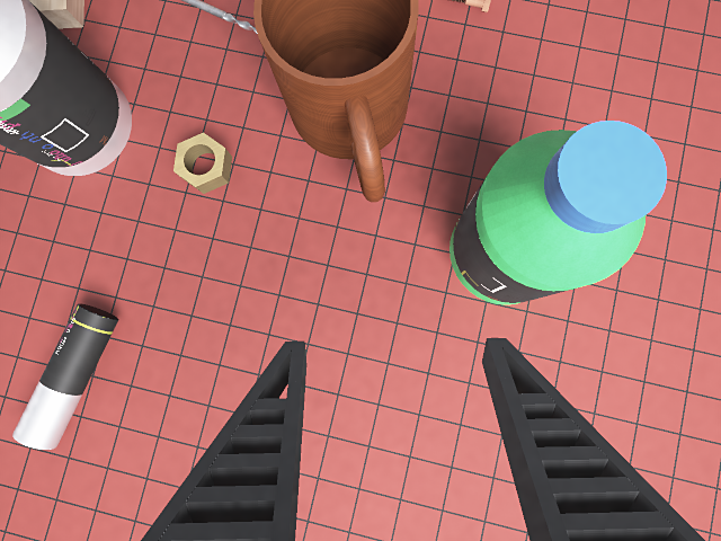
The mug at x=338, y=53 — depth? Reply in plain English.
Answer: The mug at x=338, y=53 has a depth from the camera of 294 millimetres.
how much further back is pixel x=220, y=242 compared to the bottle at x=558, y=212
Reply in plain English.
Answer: Subtracting the depth of the bottle at x=558, y=212 from that of pixel x=220, y=242 gives 128 millimetres.
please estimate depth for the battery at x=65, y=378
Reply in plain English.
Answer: By my estimate, the battery at x=65, y=378 is 261 millimetres from the camera.
